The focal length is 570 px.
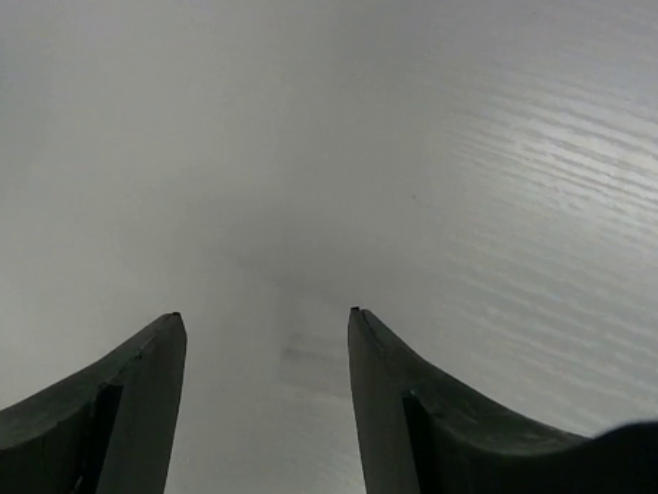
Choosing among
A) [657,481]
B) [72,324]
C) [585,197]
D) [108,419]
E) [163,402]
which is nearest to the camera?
[657,481]

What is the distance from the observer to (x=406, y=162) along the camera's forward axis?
197 millimetres

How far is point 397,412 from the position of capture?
0.086 m

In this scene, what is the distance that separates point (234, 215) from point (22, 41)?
0.397ft

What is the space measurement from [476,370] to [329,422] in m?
0.055

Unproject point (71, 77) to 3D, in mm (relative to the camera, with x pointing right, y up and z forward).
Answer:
(-105, 69, 224)

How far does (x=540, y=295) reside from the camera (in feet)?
0.621

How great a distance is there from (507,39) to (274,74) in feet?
0.260

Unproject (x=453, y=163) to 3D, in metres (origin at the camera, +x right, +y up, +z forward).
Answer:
(0.041, 0.028, 0.194)

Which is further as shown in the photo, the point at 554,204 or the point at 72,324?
the point at 72,324

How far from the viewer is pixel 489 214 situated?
192mm

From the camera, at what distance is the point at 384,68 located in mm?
198

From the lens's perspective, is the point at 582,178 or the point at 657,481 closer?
the point at 657,481

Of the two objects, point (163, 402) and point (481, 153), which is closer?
point (163, 402)

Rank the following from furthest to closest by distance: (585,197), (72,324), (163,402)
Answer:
1. (72,324)
2. (585,197)
3. (163,402)

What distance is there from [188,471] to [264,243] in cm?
9.5

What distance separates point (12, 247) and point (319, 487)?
160 mm

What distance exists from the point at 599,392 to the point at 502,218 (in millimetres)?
63

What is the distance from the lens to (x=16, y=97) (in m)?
0.230

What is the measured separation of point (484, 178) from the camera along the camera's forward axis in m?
0.192

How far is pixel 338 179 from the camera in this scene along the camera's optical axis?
20.2cm

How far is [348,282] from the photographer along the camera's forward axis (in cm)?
20.3

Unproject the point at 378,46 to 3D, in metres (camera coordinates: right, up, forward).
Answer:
(0.017, 0.069, 0.198)
